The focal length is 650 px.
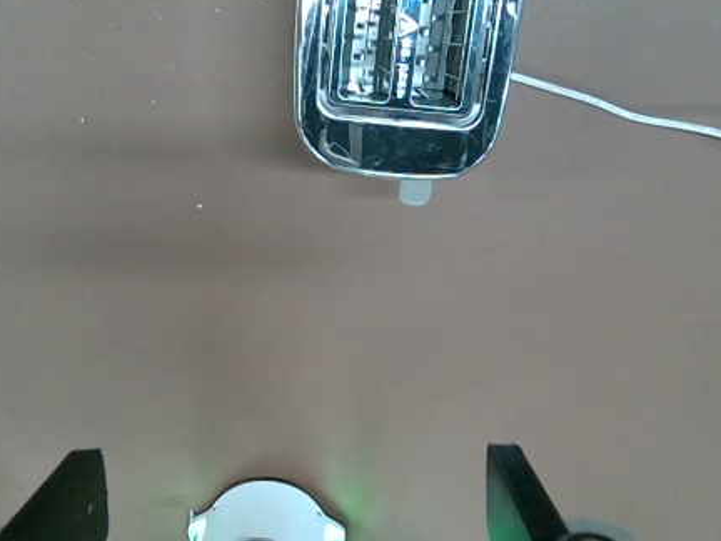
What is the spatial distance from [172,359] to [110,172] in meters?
0.22

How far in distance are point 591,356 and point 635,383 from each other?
0.06 metres

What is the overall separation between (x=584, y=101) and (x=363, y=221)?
9.83 inches

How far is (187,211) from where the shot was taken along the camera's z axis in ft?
2.16

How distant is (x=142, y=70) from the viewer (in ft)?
2.00

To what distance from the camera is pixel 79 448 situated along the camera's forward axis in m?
0.76

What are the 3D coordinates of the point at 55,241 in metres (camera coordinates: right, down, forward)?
(-0.321, -0.031, 0.667)

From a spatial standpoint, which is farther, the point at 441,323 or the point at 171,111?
the point at 441,323

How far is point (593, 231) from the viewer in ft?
2.23

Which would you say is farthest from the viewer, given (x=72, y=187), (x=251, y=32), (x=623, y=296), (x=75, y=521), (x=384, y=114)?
(x=623, y=296)

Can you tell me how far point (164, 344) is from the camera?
71.3 centimetres

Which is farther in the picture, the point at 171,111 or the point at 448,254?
the point at 448,254

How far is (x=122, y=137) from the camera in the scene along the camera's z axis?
24.83 inches

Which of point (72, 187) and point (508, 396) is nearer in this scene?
point (72, 187)

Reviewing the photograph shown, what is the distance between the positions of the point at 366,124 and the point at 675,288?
0.43 meters

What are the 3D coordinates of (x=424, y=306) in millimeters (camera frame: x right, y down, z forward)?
(69, 38, 705)

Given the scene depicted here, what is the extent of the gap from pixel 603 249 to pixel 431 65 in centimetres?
32.8

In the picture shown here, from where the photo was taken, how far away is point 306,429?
757mm

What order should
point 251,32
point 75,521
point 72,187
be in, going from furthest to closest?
1. point 72,187
2. point 251,32
3. point 75,521

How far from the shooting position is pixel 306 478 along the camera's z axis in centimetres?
78.1

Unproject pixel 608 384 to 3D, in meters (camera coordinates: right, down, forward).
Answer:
(0.278, 0.127, 0.744)

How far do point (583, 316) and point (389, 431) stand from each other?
0.829 ft

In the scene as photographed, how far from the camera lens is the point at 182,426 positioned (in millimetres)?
752
